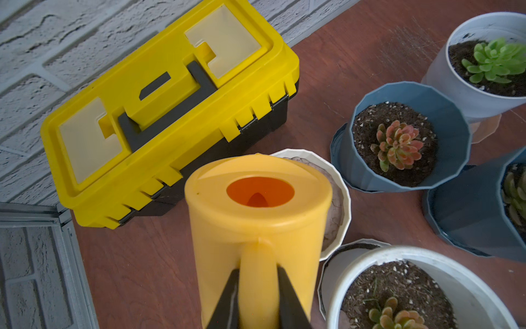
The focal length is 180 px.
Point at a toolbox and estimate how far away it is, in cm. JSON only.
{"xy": [194, 97], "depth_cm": 24.0}
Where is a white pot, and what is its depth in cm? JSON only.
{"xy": [291, 153], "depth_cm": 26.0}
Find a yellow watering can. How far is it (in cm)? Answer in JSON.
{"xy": [258, 274], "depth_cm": 6.1}
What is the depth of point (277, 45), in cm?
23.1
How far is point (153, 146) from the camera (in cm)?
22.8
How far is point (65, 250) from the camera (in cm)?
43.9
